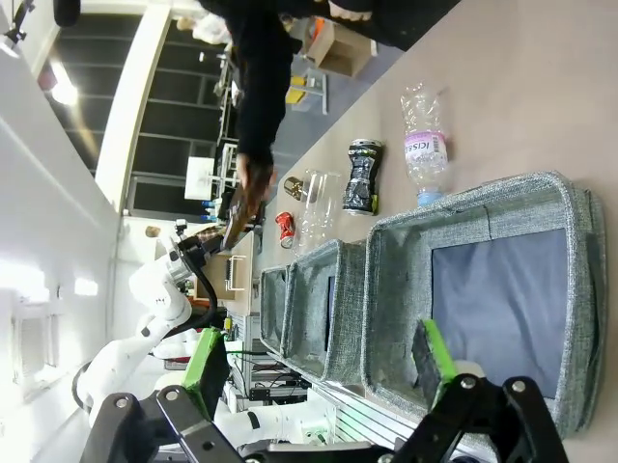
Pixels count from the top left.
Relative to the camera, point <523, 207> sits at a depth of 0.30 m.
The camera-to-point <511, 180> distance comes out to 0.25 m.
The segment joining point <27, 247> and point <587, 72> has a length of 3.34 m.
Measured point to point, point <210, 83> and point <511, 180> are 6.72 m apart.
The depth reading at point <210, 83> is 5.99 m.
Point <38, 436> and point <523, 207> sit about 3.54 m from each other.
